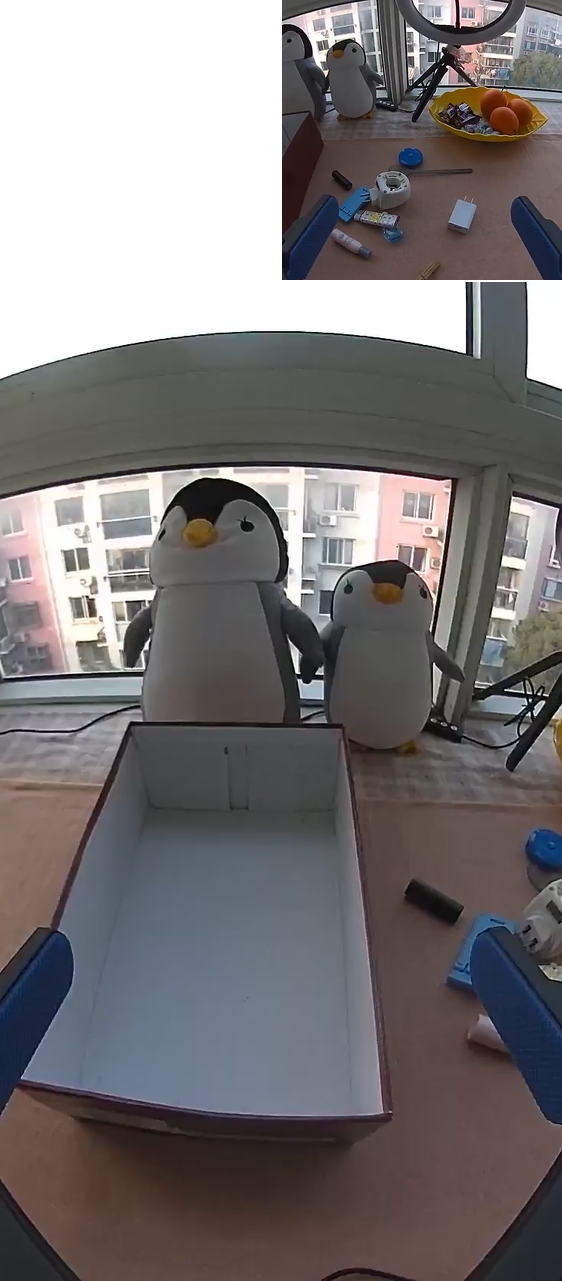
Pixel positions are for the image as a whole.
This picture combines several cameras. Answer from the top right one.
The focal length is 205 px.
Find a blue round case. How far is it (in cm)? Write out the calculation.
Location: (410, 157)
Edge pixels: (398, 158), (423, 158)
Span in the image = 423 - 398 = 25 px
Physical span ≈ 5.1 cm
Depth = focal length × physical span / span in the image = 205 × 5.1 / 25 = 41.8 cm
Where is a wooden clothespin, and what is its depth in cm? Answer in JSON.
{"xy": [425, 275], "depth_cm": 24.1}
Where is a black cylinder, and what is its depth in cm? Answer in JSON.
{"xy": [341, 179], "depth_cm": 37.1}
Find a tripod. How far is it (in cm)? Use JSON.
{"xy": [442, 65], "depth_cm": 48.2}
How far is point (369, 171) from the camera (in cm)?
40.5
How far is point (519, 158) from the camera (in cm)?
42.5
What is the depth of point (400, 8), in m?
0.342
